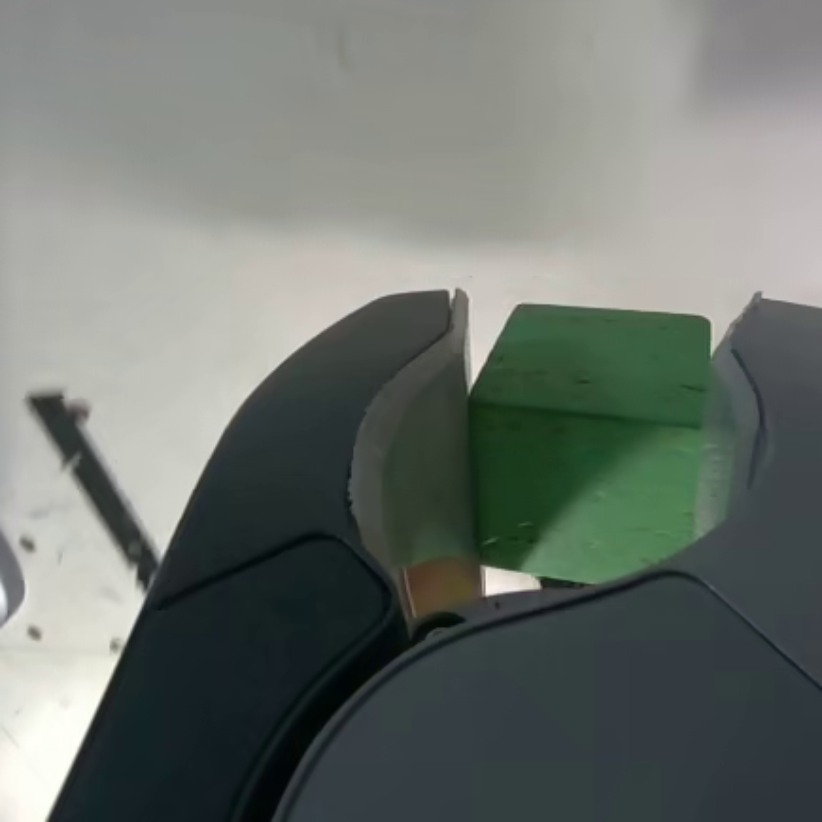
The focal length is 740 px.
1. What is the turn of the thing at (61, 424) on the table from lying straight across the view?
71 deg
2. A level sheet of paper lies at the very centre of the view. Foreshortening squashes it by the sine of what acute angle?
52 deg
